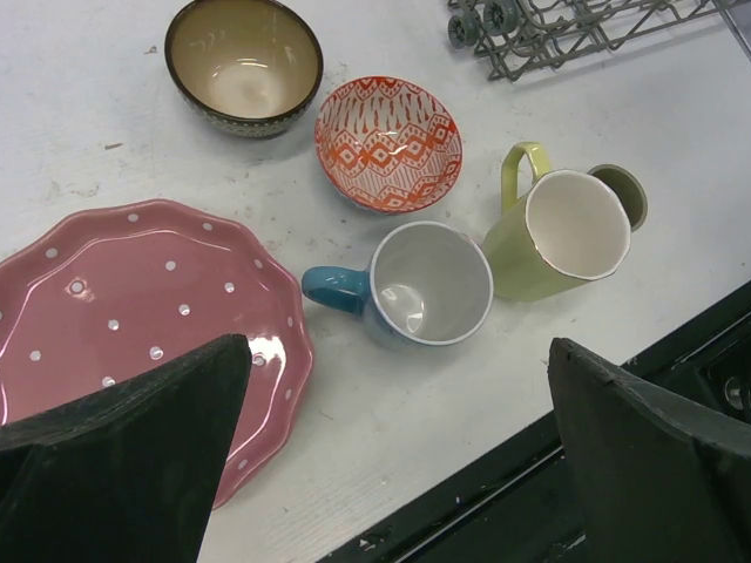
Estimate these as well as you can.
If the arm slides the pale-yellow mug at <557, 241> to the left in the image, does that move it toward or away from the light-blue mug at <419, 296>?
Toward
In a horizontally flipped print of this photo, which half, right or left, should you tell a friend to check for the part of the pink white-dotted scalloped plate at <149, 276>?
Right
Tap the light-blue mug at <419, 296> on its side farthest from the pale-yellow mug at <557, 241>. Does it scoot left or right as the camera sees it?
Right
